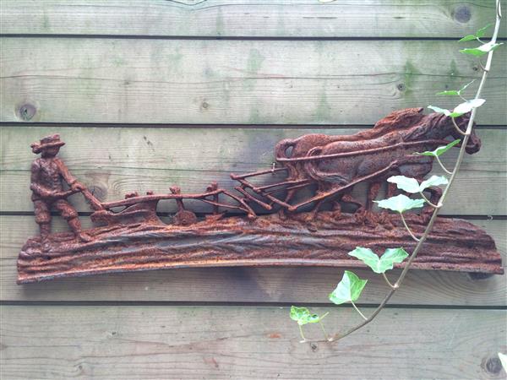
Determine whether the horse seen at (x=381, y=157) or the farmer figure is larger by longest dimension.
the horse
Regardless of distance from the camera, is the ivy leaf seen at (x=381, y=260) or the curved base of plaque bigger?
the curved base of plaque
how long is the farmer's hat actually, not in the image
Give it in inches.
1.5 in
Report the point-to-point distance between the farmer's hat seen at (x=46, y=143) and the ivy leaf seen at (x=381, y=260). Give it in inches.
16.6 in
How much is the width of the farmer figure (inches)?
2.4 in
